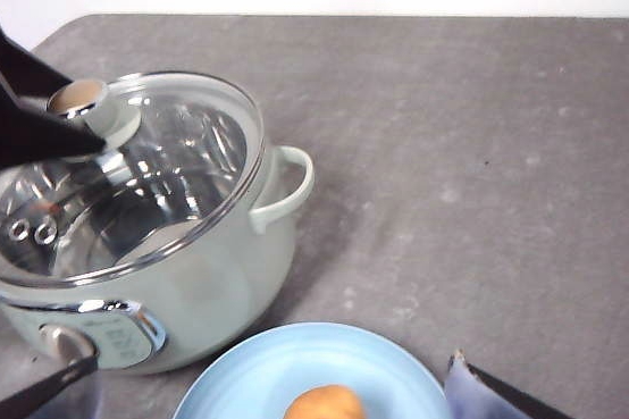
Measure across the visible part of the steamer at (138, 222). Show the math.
Physical span ≈ 24.6 cm
Opposite edges: (23, 338), (257, 104)
Span in pixels = √((257 - 23)² + (338 - 104)²) = 331 px
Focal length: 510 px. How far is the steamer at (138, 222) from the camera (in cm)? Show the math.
Depth = focal length · physical span / span in pixels = 510 · 24.6 / 331 = 37.9 cm
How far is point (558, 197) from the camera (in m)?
0.456
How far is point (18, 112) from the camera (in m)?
0.313
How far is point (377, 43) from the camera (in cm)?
68.1
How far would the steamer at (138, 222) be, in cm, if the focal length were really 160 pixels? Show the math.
Depth = focal length · physical span / span in pixels = 160 · 24.6 / 331 = 11.9 cm
